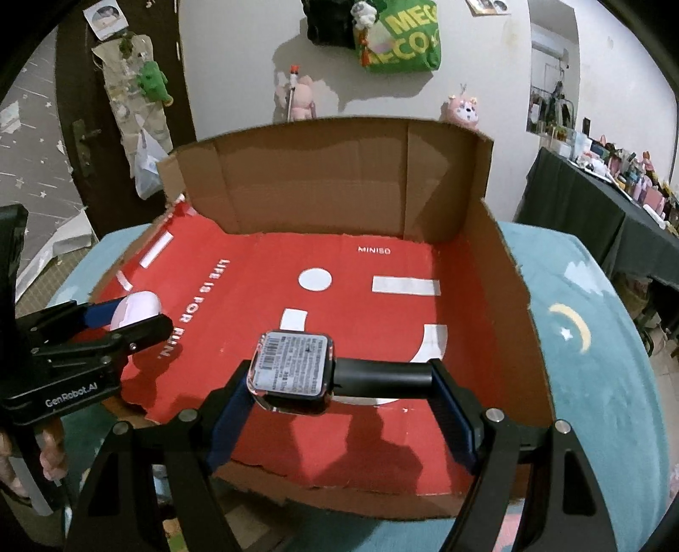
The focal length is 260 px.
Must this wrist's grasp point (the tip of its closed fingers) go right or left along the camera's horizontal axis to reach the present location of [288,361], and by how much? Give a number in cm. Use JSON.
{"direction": "left", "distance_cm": 2.2}

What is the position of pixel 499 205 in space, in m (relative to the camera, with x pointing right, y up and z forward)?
(0.832, 0.466, 1.119)

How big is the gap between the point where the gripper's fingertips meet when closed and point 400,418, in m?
0.064

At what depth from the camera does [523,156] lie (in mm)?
892

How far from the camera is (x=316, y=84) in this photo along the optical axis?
89.3 cm

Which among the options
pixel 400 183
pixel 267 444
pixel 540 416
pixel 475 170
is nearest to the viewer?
pixel 540 416

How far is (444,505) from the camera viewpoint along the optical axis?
3.72 inches

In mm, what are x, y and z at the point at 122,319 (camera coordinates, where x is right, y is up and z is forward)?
(-155, -17, 137)

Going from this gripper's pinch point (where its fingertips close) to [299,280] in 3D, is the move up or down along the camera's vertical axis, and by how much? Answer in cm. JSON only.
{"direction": "up", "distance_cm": 5.0}

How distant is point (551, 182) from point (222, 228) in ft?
4.102

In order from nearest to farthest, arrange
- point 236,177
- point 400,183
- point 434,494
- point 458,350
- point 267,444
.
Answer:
point 434,494 → point 267,444 → point 458,350 → point 400,183 → point 236,177

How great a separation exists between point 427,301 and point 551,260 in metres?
0.218

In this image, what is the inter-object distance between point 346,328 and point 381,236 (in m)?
0.132

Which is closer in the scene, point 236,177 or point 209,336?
point 209,336

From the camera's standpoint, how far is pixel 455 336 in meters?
0.193

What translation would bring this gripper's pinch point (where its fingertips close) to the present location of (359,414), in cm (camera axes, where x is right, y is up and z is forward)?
(1.1, -4.2, 3.0)

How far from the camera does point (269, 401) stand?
9.6 centimetres

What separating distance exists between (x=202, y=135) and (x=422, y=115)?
1195mm

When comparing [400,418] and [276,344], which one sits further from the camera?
[400,418]

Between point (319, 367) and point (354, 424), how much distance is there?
0.258 feet

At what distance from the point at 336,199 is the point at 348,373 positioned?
0.217 meters

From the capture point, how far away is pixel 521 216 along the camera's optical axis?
1087 millimetres

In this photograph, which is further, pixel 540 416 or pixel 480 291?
pixel 480 291

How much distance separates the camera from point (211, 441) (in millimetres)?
63

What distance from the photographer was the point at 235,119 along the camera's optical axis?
3.500ft

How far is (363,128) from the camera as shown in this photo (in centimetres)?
20.9

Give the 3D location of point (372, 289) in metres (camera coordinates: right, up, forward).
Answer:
(0.030, 0.005, 0.242)
